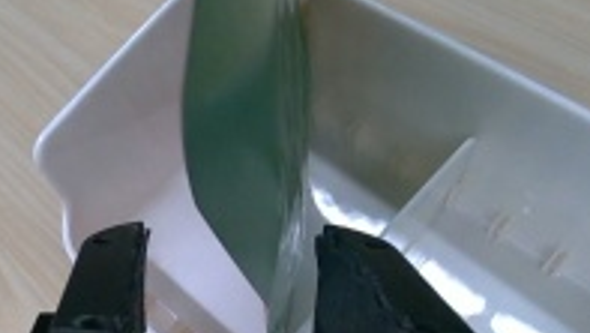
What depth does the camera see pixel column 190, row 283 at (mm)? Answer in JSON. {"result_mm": 302}
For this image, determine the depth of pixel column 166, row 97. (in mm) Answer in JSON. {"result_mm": 284}
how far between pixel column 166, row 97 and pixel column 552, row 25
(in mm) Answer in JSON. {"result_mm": 191}
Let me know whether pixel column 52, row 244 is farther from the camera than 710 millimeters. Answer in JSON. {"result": false}
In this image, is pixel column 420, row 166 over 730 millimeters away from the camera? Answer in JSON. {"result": false}
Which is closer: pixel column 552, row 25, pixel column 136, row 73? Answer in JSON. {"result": "pixel column 136, row 73"}
